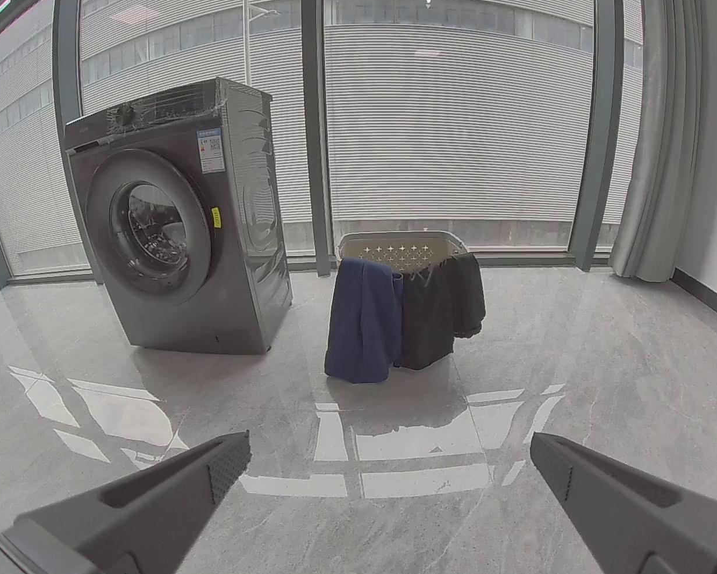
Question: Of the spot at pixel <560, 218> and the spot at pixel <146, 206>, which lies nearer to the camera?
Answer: The spot at pixel <146, 206> sits closer.

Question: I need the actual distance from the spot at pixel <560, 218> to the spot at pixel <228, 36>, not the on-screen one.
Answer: About 1.972 meters apart.

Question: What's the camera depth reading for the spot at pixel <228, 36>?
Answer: 1.102 meters, roughly.

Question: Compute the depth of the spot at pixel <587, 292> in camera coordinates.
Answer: 1.232 meters.

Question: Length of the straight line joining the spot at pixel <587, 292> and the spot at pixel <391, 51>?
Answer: Close to 1.472 meters.

